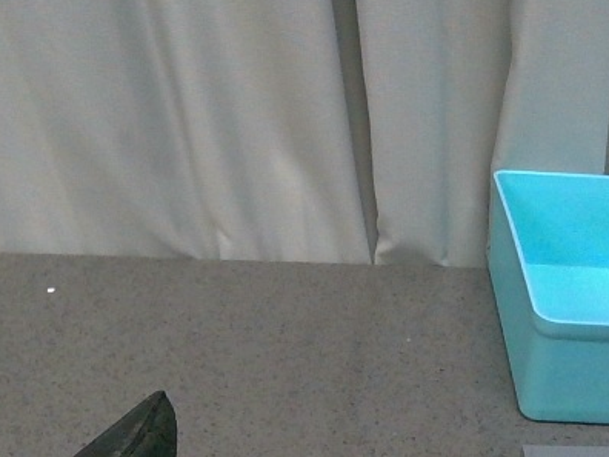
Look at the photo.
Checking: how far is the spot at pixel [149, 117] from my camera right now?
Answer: 60.8cm
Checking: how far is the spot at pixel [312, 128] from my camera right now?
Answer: 58.1cm
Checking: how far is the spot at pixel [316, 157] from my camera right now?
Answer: 59.6cm
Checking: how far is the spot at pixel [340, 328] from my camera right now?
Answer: 54.8cm
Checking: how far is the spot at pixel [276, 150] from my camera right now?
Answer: 60.7cm
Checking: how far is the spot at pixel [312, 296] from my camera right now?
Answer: 59.6cm
